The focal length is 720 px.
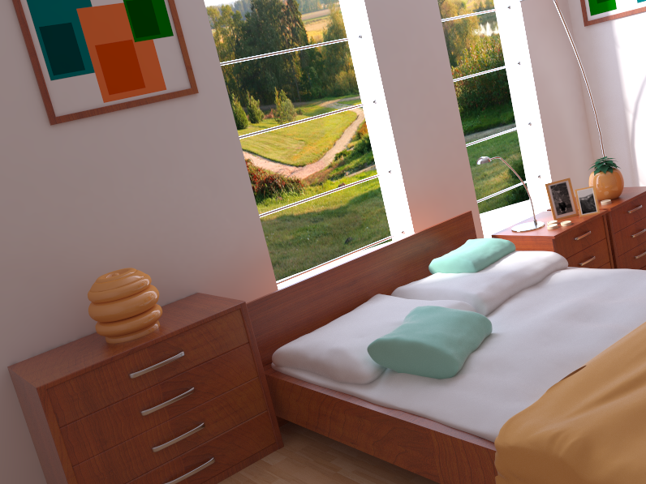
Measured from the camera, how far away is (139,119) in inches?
115

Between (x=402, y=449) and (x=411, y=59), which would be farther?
(x=411, y=59)

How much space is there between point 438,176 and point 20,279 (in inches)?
87.4

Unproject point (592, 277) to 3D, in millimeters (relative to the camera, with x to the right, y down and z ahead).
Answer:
(1126, 149, 3035)

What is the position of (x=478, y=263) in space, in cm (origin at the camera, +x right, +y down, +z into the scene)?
(69, 10, 321)

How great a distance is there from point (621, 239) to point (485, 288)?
1147 millimetres

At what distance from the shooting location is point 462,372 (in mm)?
2398

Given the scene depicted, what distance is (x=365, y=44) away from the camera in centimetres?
368

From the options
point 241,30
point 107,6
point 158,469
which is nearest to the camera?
point 158,469

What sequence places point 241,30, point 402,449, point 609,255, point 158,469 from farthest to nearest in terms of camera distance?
point 241,30 → point 609,255 → point 158,469 → point 402,449

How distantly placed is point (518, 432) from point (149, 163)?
5.91 ft

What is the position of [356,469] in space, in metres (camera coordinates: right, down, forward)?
(0.12, 0.81, 2.58)

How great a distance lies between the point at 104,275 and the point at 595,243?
7.74 ft

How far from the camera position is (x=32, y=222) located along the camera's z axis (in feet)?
8.79

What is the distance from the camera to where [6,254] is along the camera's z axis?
2627 millimetres

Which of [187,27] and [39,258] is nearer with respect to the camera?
[39,258]

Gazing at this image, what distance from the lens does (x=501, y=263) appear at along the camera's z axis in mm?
3255

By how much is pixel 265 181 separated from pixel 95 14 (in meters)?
2.94

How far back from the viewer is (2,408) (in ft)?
8.63

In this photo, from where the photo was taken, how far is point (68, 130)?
9.02 ft

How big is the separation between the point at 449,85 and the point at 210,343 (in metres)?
2.10

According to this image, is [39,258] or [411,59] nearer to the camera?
[39,258]

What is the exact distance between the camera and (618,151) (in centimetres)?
459
